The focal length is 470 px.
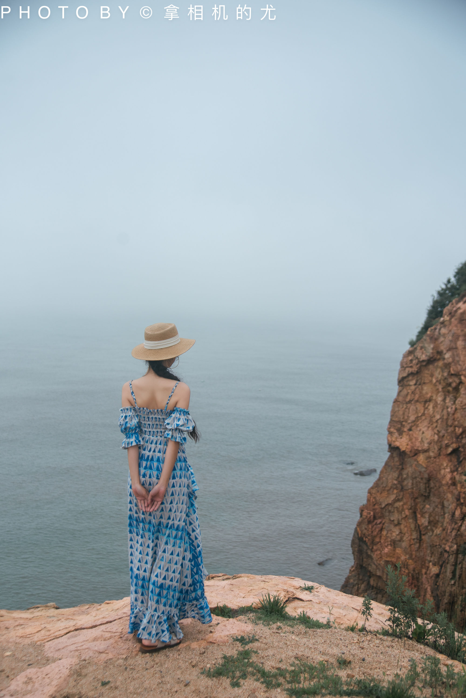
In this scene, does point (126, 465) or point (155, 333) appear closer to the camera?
point (155, 333)

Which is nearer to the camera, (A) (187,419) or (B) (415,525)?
(A) (187,419)

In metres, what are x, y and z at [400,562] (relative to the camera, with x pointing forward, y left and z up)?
(12.05, -4.29, -5.47)

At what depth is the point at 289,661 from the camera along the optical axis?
4.08 m

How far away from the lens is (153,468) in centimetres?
423

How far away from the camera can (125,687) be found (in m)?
3.62

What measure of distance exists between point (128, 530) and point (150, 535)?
20cm

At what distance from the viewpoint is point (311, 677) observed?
378cm

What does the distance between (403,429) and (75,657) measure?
40.3 ft

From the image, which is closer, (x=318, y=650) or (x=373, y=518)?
(x=318, y=650)

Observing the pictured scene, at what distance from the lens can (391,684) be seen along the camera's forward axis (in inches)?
139

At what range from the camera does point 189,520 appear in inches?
173

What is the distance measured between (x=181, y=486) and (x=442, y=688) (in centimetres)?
261

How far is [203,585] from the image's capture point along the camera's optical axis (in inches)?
195

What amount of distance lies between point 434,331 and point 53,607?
12236 millimetres

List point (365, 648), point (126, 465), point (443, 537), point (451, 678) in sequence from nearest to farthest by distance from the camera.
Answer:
1. point (451, 678)
2. point (365, 648)
3. point (443, 537)
4. point (126, 465)

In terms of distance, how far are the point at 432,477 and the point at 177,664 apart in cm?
1148

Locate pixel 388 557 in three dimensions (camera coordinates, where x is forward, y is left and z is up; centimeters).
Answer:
(1409, -468, -626)

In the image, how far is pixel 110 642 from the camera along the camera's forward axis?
438cm

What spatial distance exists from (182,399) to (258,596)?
348 centimetres

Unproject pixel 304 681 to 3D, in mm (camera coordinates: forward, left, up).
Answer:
(3693, -560, -2615)

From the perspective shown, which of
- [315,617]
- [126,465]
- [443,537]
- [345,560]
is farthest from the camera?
[126,465]

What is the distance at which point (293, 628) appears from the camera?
4914 millimetres
